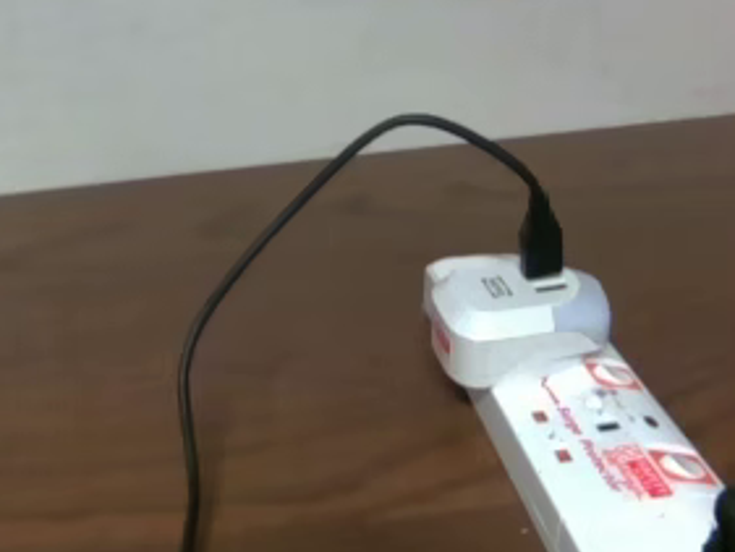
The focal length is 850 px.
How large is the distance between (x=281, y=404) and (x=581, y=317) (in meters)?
0.133

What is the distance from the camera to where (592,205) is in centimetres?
54.6

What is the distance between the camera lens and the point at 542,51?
630 mm

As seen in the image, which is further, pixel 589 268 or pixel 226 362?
pixel 589 268

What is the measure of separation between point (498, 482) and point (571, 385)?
0.154 feet

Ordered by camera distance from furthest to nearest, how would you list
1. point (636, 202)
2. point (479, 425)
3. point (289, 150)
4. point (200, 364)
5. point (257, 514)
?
point (289, 150) > point (636, 202) > point (200, 364) > point (479, 425) > point (257, 514)

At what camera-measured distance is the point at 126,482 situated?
0.338 meters

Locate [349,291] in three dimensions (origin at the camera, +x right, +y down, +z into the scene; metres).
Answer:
(-0.011, 0.009, 0.462)

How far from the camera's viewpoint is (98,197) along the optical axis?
0.577m

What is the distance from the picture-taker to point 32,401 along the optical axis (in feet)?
1.260

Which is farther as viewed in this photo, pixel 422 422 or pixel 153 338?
pixel 153 338

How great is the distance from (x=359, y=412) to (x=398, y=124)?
27.1 centimetres

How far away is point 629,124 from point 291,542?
18.66 inches

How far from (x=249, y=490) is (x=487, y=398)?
0.339ft

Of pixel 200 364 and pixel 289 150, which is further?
pixel 289 150

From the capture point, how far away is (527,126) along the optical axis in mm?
657

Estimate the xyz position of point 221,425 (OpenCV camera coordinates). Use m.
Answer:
(-0.065, 0.066, 0.370)

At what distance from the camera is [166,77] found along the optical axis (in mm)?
576

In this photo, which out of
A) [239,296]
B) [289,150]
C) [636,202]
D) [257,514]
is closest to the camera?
[257,514]

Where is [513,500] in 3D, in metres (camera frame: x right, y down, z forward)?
(0.054, 0.085, 0.329)

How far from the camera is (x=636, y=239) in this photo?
0.508 meters

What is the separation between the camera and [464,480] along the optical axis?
0.339 metres

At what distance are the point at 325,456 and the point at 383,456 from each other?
0.077 ft
